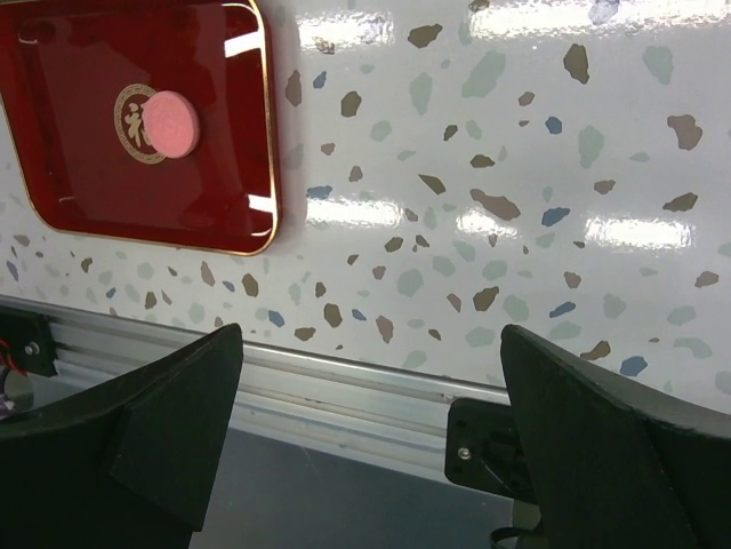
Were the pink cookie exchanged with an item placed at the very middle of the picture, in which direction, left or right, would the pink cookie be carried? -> right
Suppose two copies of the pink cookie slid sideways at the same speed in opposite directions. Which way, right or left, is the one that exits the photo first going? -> left
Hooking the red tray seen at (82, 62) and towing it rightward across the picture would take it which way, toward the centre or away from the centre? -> toward the centre
